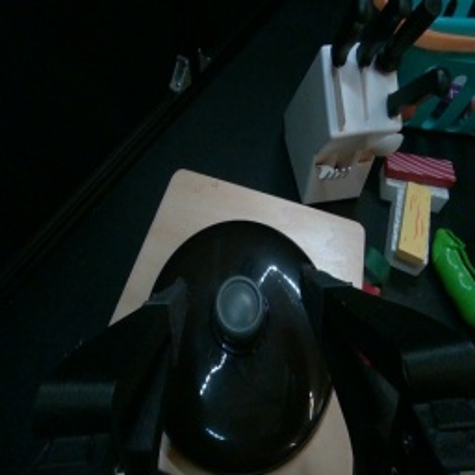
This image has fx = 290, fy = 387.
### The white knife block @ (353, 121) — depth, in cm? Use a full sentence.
Measured from the camera, the white knife block @ (353, 121) is 24.1 cm away.

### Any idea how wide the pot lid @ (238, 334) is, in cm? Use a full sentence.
The real width of the pot lid @ (238, 334) is roughly 2.3 cm.

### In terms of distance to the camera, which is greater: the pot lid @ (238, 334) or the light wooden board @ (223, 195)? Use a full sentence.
Given the pot lid @ (238, 334) and the light wooden board @ (223, 195), the farther one from the lens is the light wooden board.

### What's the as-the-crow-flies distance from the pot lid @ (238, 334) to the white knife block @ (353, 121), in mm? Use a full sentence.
The segment joining the pot lid @ (238, 334) and the white knife block @ (353, 121) has a length of 178 mm.

